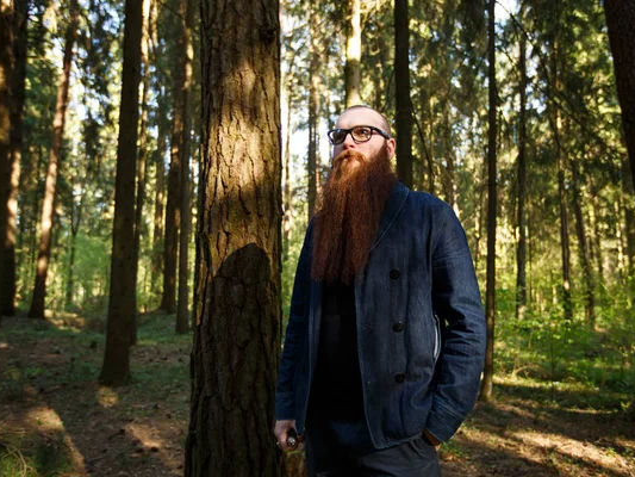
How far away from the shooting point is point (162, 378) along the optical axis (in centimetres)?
946

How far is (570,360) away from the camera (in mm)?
11013

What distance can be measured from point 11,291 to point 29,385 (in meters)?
9.35

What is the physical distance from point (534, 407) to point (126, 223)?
7.69 m

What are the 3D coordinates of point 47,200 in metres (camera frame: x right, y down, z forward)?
(-8.62, -1.20, 15.63)

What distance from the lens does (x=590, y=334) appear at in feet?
33.6

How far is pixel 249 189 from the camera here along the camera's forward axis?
3178mm

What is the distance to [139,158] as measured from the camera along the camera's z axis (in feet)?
45.0

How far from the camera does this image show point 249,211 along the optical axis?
317 cm

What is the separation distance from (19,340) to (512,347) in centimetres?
1180

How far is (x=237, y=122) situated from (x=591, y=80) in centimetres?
1177

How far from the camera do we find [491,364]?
8.49 meters

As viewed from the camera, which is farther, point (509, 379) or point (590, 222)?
point (590, 222)

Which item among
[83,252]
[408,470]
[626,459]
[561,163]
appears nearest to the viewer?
[408,470]

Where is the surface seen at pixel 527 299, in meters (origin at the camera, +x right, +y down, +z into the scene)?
(5.49, 1.61, 12.57)

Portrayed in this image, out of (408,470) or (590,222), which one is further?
(590,222)

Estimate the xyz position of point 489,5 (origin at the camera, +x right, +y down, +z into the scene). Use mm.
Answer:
(2885, -3915, 8081)

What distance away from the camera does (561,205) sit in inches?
651

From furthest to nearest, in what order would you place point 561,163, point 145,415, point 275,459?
point 561,163
point 145,415
point 275,459

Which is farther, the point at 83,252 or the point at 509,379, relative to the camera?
the point at 83,252

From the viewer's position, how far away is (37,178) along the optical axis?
23728 millimetres

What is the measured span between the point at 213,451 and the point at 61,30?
1417 cm

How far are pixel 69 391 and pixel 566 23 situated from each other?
10.8 meters
